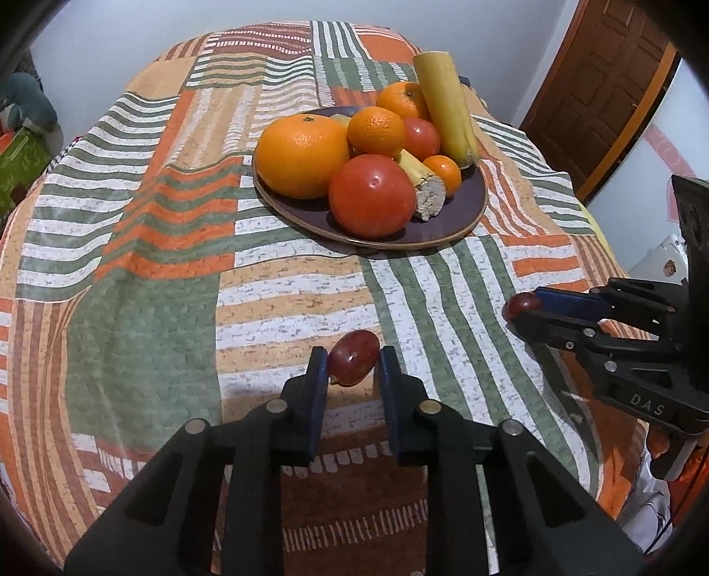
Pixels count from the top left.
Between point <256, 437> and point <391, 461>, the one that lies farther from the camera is point <391, 461>.
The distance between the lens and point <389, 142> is 0.15m.
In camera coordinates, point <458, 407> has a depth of 0.12m.
